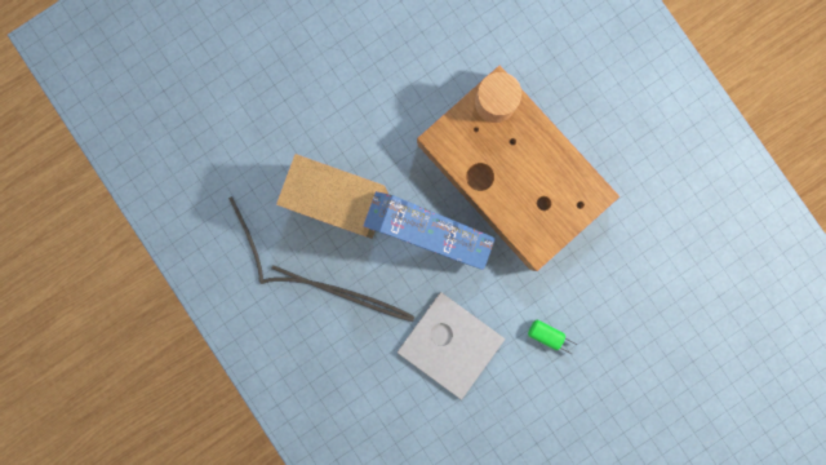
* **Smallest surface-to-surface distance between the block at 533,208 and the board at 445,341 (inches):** 3 inches
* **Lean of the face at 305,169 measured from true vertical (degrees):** 90°
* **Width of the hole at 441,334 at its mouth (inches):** 1 inch
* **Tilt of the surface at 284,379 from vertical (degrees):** 90°
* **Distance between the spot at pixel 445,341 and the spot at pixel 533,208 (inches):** 8 inches
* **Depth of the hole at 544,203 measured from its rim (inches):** 1 inch
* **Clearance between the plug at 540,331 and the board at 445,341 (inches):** 1 inch
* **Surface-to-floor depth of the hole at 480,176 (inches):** 1 inch
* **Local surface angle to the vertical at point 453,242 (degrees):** 54°
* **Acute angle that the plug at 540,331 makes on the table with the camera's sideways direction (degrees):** 27°
